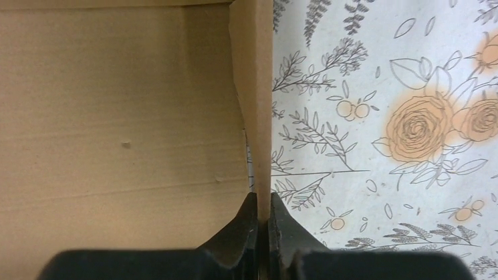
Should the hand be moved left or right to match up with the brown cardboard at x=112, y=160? Left, I think.
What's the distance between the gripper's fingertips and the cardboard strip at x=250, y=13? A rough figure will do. 9 cm away.
